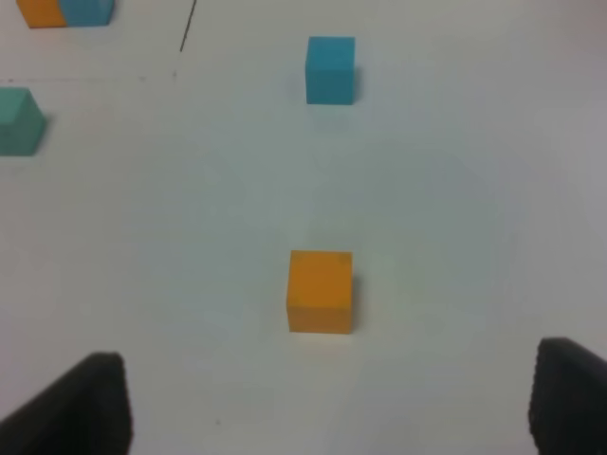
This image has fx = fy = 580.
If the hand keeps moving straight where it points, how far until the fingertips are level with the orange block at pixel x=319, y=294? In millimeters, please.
213mm

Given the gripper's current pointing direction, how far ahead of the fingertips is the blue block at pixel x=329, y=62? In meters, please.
0.400m

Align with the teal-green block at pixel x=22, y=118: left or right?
Left

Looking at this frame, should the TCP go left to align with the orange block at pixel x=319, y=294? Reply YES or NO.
NO

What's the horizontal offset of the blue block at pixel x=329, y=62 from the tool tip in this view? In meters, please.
Right by 0.030m

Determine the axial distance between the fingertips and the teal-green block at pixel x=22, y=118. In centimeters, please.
37.4cm

